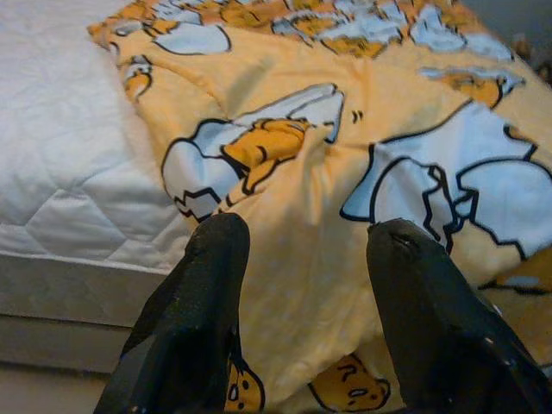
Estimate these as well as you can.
> i need the depth for the spot at 187,228
(A) 43.8 centimeters
(B) 95.3 centimeters
A
> Tell me the distance from the camera to the spot at 47,48.
(A) 78.1 centimeters
(B) 245.1 centimeters
(C) 44.1 centimeters
(D) 138.4 centimeters
A
> Does the camera see the spot at 40,56 from a shorter distance than the spot at 527,235?
(A) No
(B) Yes
A
> Compute the depth of the spot at 99,297 in camera coordinates.
(A) 55.9 centimeters
(B) 262.2 centimeters
(C) 25.8 centimeters
(D) 121.1 centimeters
A
> Estimate depth: the spot at 439,263.
(A) 1.0 centimeters
(B) 7.3 centimeters
(C) 3.8 centimeters
(D) 2.0 centimeters
B
> how far away is the spot at 331,13 from the camera in this shot
(A) 153.5 centimeters
(B) 83.7 centimeters
B
